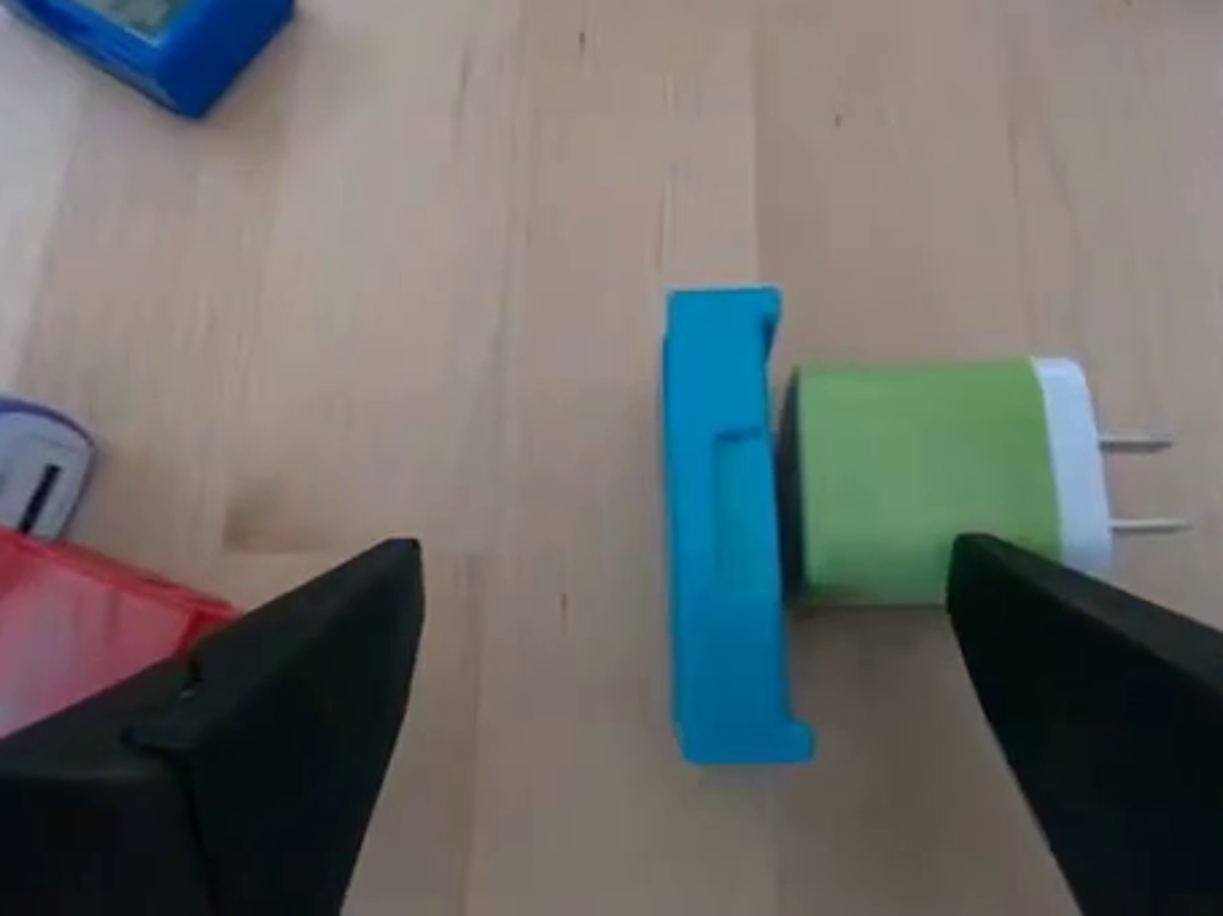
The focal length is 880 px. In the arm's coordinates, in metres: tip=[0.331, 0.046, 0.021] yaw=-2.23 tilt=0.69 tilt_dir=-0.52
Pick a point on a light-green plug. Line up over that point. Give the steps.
Light-green plug: pixel (839, 480)
Spot straight below the gripper: (703, 579)
Offset right in the picture ≈ 0.018 m
Offset up in the picture ≈ 0.014 m
Picture right, in the arm's axes = (cos(yaw), sin(yaw)) = (cos(-2.23), sin(-2.23)) = (-0.612, -0.790)
Picture up, in the arm's axes = (-sin(yaw), cos(yaw)) = (0.790, -0.612)
Move = offset right × picture right + offset up × picture up = 0.018 × (-0.612, -0.790) + 0.014 × (0.790, -0.612) = (0.000, -0.023) m
Target = tip + move = (0.331, 0.046) + (0.000, -0.023) = (0.331, 0.023) m
Distance to move = √(0.000² + (-0.023)²) = 0.023 m
Lined up to begin with (within 0.02 m)? 0.023 ≥ 0.02, so no
